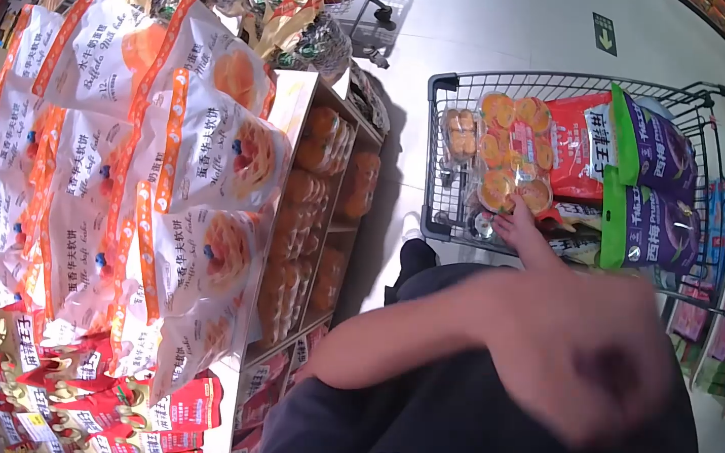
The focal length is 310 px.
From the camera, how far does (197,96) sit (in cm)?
43.3

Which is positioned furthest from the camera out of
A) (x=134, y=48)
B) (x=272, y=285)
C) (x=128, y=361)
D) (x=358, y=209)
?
(x=358, y=209)

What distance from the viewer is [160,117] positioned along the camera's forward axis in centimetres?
44.9

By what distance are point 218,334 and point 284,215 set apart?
358 millimetres

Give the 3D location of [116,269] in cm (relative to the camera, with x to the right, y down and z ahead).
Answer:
(-45.6, 7.8, 44.2)

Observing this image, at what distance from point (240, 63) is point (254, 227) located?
37.3 centimetres

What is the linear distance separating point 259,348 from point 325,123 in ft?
2.209

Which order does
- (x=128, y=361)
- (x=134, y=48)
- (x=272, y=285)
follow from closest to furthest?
(x=134, y=48)
(x=128, y=361)
(x=272, y=285)

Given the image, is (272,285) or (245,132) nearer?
(245,132)

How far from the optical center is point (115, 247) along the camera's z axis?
0.452 metres

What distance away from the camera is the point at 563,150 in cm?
58.0

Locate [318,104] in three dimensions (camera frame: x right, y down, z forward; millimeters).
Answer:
(-112, -320, 767)

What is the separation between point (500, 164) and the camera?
2.011 ft

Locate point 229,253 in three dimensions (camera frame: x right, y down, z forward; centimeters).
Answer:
(-26.9, 5.3, 59.1)

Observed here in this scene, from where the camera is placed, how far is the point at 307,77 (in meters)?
0.669

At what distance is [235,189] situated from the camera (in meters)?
0.565

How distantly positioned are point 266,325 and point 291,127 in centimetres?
54.9

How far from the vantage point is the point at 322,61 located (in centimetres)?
75.9

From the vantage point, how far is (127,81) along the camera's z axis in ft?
1.283

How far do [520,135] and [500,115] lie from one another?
2.41 inches

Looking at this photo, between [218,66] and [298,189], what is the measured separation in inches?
15.42

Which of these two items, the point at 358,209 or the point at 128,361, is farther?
the point at 358,209

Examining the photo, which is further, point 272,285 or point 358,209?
point 358,209
